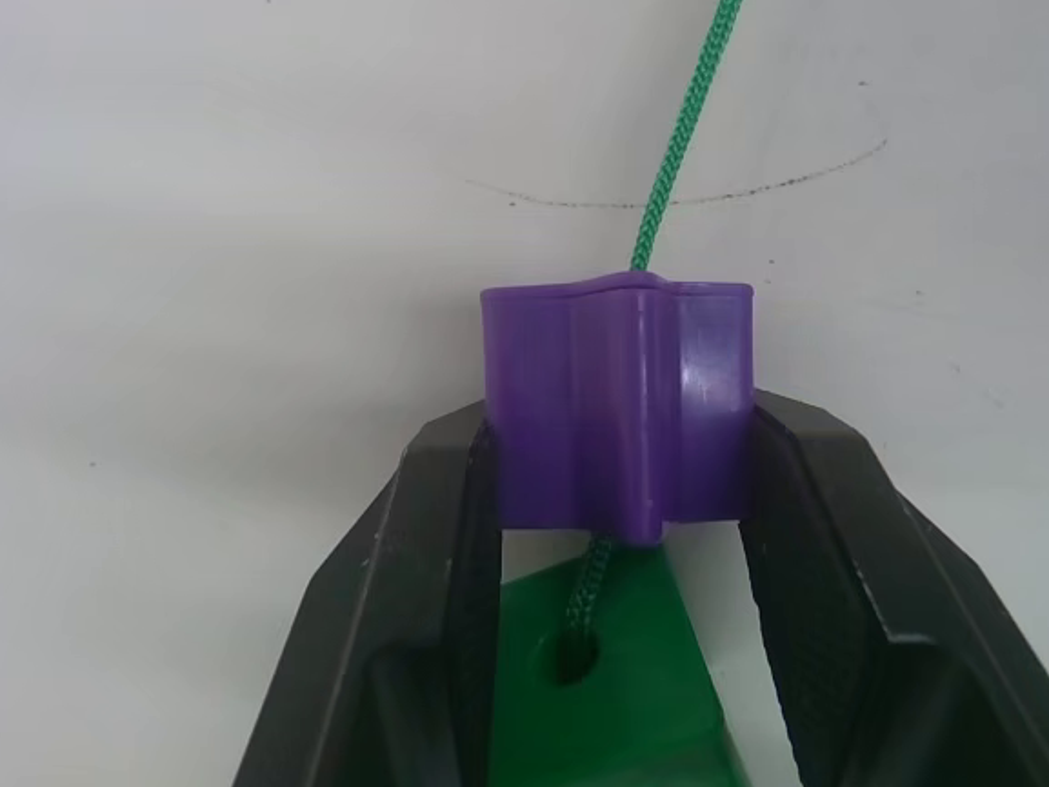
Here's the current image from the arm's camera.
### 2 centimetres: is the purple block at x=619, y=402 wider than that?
Yes.

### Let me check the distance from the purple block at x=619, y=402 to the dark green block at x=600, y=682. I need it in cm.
Estimated: 3.5 centimetres.

